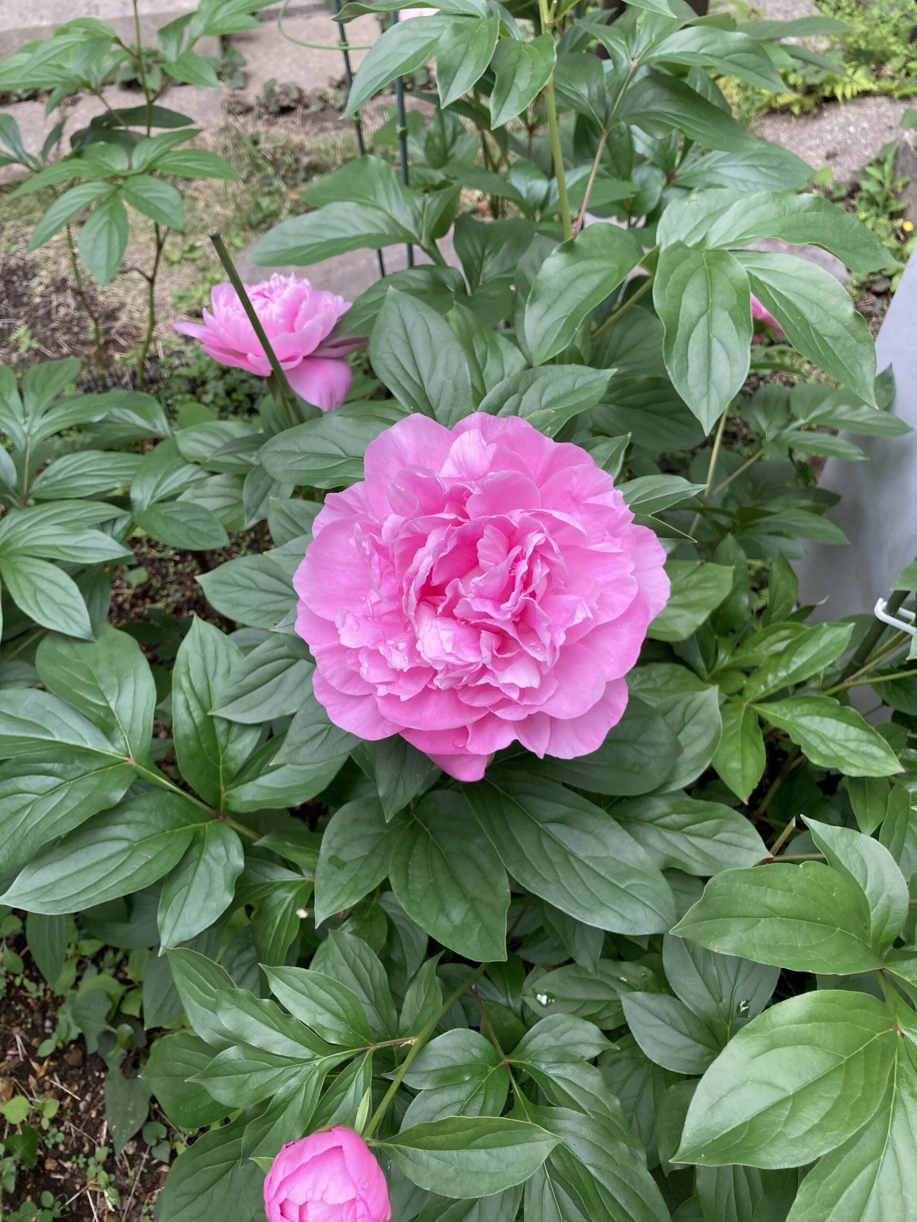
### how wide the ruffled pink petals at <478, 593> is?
Roughly 15.5 centimeters

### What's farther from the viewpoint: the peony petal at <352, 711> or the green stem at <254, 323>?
The green stem

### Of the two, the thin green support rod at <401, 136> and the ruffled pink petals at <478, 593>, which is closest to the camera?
The ruffled pink petals

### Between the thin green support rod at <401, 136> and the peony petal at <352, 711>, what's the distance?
Roughly 52.3 centimeters

